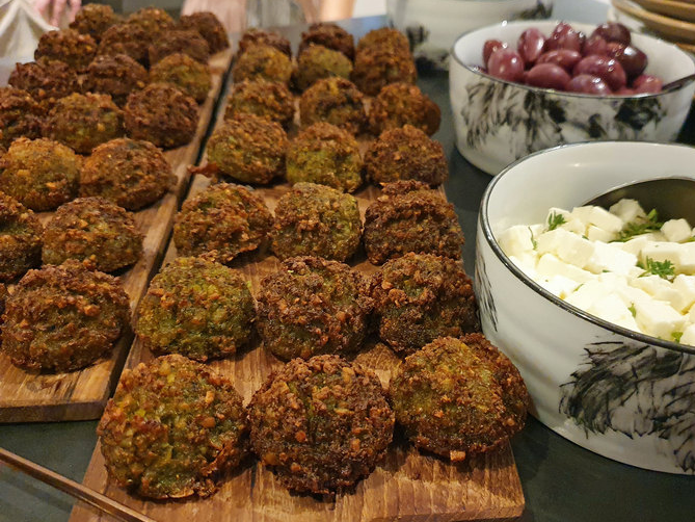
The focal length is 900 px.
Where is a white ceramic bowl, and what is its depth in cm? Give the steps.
Pixel: (556, 112)
Edge pixels: (452, 108), (691, 98)
Size in the image = √((691 - 452)² + (108 - 98)²) = 239 px
Real size ≈ 13.7 cm
Depth = focal length × real size / size in the image = 900 × 13.7 / 239 = 51.6 cm
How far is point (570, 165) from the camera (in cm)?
46.0
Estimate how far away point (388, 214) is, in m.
0.47
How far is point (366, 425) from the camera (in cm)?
37.0
